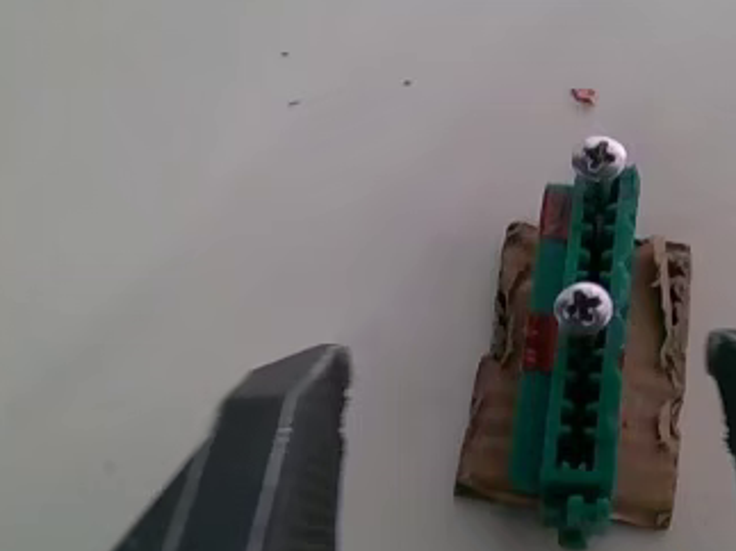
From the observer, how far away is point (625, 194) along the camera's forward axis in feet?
0.429

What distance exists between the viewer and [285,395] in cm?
8.1

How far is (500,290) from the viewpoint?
0.140m

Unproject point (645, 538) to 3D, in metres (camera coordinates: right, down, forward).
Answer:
(0.040, 0.038, 0.122)

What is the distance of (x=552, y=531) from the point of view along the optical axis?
0.124 metres

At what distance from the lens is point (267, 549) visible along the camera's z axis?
0.065 meters

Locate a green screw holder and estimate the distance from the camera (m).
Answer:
(582, 358), 0.120 m

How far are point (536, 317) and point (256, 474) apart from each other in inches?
2.62

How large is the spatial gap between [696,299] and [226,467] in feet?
0.313

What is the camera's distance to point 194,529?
0.221 ft

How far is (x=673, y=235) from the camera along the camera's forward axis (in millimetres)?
147

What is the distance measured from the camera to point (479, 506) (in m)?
0.128

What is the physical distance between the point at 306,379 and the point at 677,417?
6.4 cm

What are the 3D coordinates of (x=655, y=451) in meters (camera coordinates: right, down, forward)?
(0.040, 0.025, 0.121)
